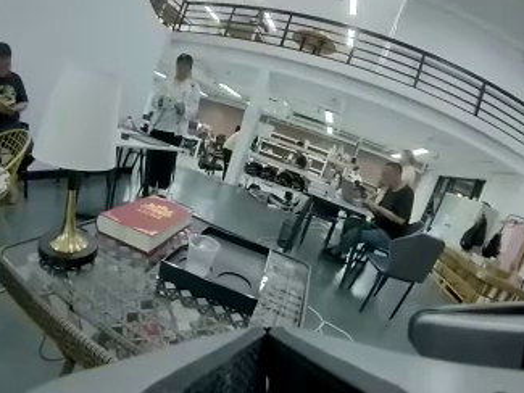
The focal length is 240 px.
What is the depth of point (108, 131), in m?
0.390
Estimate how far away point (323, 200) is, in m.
2.044
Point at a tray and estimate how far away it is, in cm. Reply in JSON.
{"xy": [231, 282], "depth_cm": 53.6}
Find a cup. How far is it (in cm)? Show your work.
Location: (202, 248)
Edge pixels: (200, 276), (204, 236)
Size in the image = sqrt((204 - 200)^2 + (276 - 236)^2) = 40 px
Physical size ≈ 8.9 cm
Depth = focal length * physical size / size in the image = 240 * 8.9 / 40 = 53.4 cm
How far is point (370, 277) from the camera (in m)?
2.603
